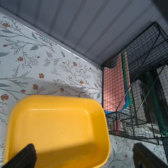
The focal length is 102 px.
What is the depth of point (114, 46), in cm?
43.4
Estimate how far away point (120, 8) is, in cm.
31.7
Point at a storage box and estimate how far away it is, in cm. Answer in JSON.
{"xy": [57, 126], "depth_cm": 28.1}
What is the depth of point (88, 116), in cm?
34.8
